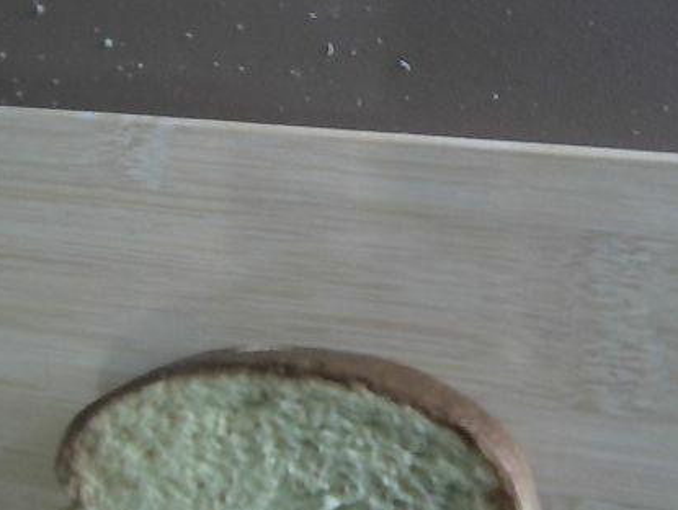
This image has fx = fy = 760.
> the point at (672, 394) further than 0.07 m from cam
Yes.
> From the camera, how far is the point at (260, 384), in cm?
15.8 cm.
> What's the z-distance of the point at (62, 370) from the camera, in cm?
19.2 cm.
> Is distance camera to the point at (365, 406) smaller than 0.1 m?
No.
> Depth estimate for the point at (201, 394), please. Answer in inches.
6.4 in.
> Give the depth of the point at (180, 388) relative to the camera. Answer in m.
0.163 m.
